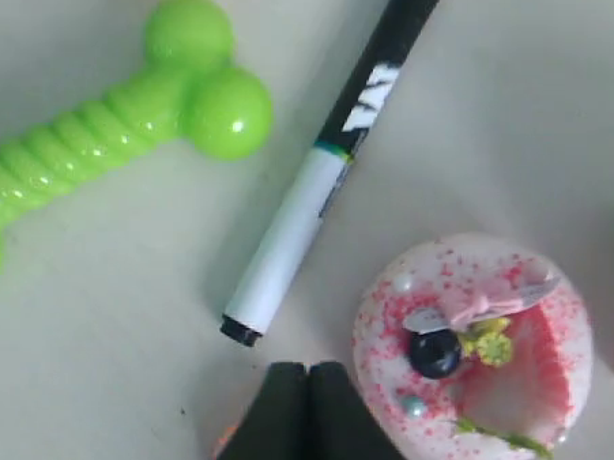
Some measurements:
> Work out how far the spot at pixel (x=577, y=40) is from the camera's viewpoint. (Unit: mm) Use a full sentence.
In camera coordinates, the spot at pixel (x=577, y=40) has a depth of 239 millimeters.
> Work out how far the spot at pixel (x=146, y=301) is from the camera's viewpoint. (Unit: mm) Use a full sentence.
In camera coordinates, the spot at pixel (x=146, y=301) has a depth of 234 millimeters.
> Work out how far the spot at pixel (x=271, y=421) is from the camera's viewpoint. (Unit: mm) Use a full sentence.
In camera coordinates, the spot at pixel (x=271, y=421) has a depth of 94 millimeters.
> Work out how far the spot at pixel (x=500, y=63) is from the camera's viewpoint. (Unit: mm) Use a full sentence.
In camera coordinates, the spot at pixel (x=500, y=63) has a depth of 239 millimeters.
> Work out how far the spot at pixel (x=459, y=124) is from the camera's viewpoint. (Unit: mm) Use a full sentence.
In camera coordinates, the spot at pixel (x=459, y=124) has a depth of 237 millimeters.
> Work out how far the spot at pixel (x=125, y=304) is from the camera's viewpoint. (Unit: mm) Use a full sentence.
In camera coordinates, the spot at pixel (x=125, y=304) has a depth of 235 millimeters.
